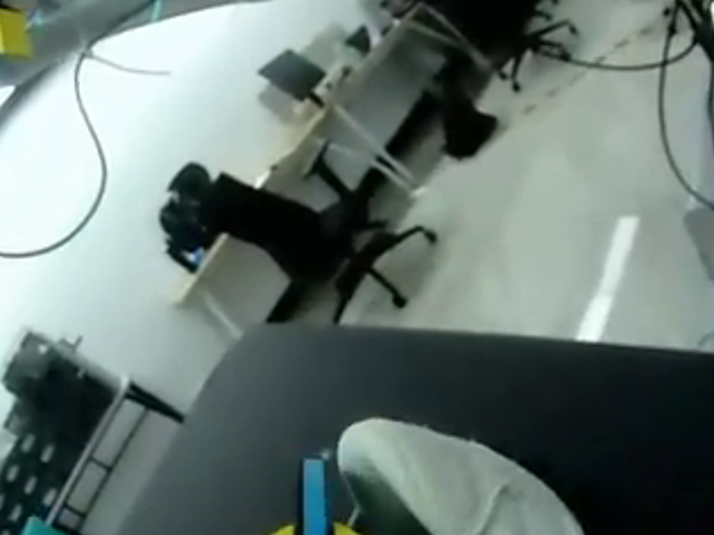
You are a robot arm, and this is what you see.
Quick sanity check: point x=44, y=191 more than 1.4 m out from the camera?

yes

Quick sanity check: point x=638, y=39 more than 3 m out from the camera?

no

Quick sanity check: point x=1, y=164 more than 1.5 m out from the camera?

yes

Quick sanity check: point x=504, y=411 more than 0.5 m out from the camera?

no

